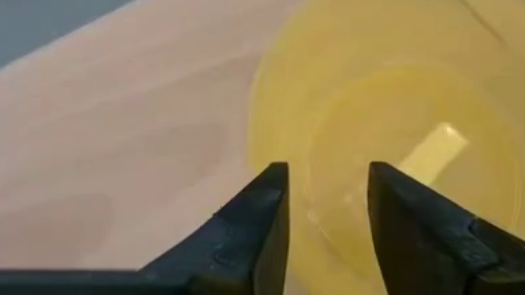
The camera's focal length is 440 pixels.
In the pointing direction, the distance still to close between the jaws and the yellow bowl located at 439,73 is 0.060 metres.
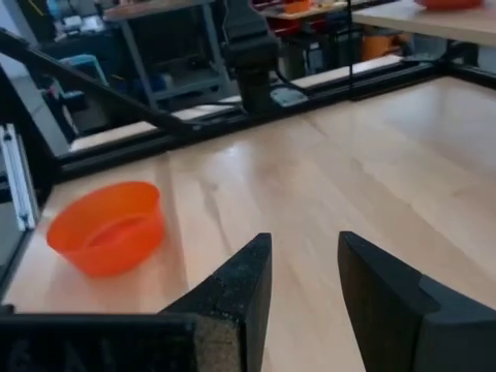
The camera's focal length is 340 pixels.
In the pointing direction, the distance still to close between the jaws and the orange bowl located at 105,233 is 0.243 metres.
